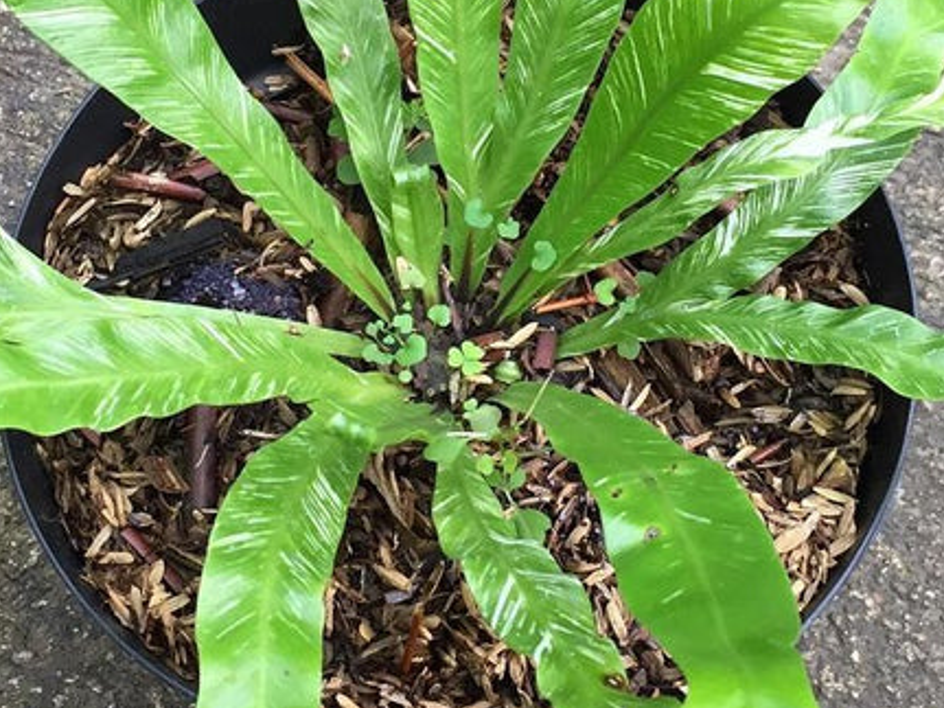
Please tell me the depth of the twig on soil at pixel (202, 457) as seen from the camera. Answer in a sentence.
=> The twig on soil at pixel (202, 457) has a depth from the camera of 0.511 m.
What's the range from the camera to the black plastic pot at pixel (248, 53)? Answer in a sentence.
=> From where the picture was taken, the black plastic pot at pixel (248, 53) is about 0.535 m away.
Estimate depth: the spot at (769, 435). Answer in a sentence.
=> The estimated depth of the spot at (769, 435) from the camera is 0.518 m.
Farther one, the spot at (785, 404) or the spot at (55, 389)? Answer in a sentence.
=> Between the spot at (785, 404) and the spot at (55, 389), the more distant from the lens is the spot at (785, 404).
